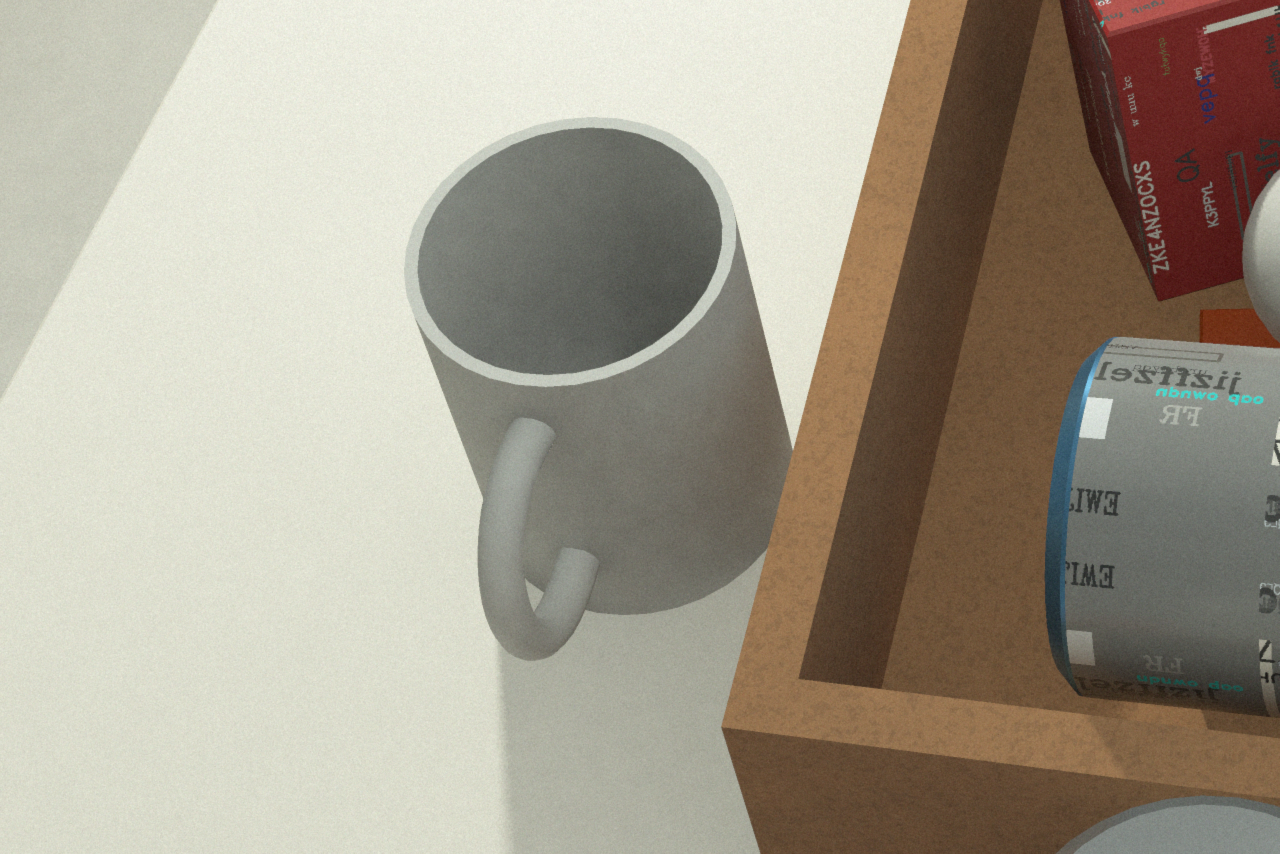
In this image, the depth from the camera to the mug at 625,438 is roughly 75.6 cm.
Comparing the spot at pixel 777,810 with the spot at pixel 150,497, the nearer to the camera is the spot at pixel 777,810.
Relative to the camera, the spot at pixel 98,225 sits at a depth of 90.8 cm.
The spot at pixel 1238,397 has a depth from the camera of 69.1 cm.
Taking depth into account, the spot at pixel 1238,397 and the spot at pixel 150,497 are 28.7 cm apart.
